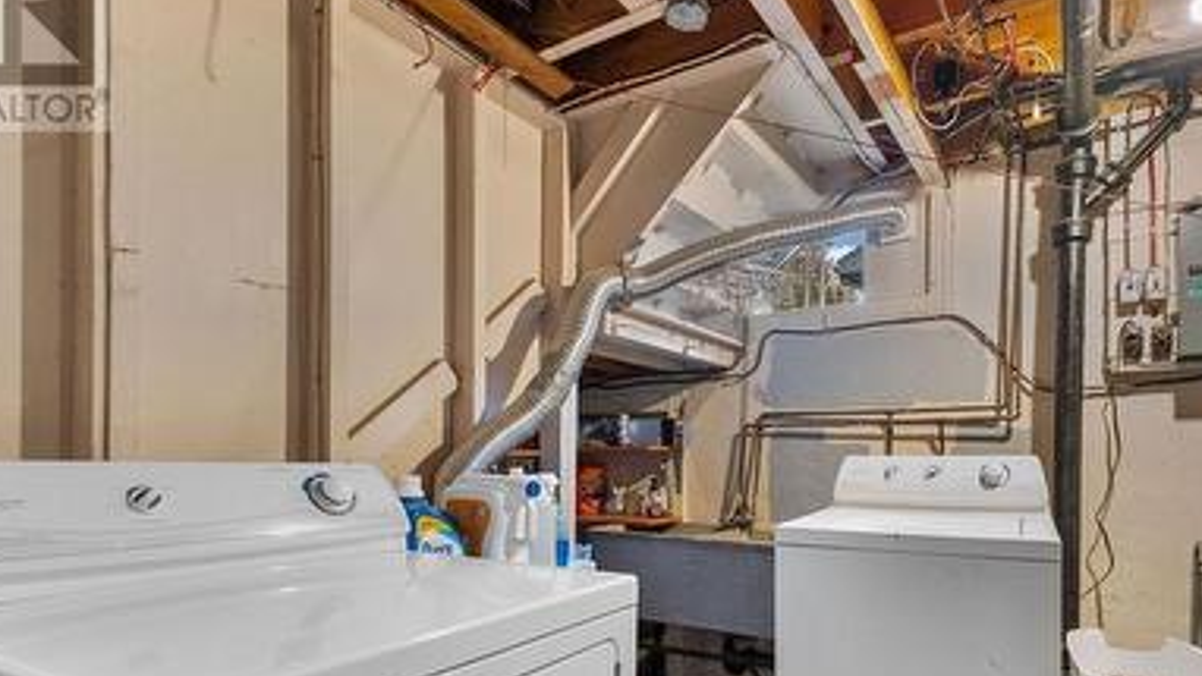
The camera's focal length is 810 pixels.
<question>How wide is the hose at pixel <624, 293>, so I know how far to open the claw?
A. 0.48 meters
B. 0.23 meters
C. 1.02 meters
D. 0.11 meters</question>
<answer>D</answer>
<question>The washer lid at pixel <926, 532> or the hose at pixel <624, 293>, farther from camera?
A. the hose
B. the washer lid</question>
<answer>A</answer>
<question>What's the overall length of the washer lid at pixel <926, 532>?
A. 0.67 meters
B. 0.48 meters</question>
<answer>A</answer>
